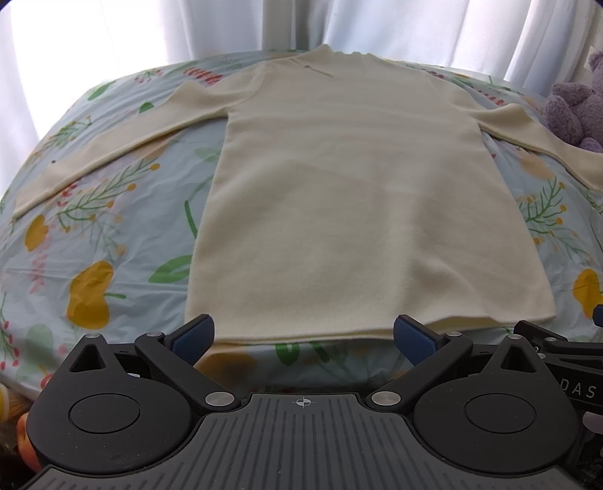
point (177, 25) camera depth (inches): 17.6
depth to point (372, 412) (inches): 2.2
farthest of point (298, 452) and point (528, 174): point (528, 174)
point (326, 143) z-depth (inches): 12.9
